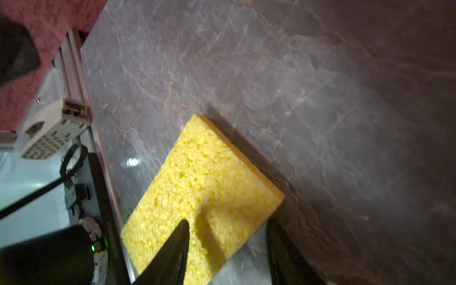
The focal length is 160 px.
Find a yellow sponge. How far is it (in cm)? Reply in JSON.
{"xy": [209, 188], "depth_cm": 10.1}
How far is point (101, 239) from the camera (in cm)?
15.6
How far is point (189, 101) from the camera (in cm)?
13.3
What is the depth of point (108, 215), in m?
0.167
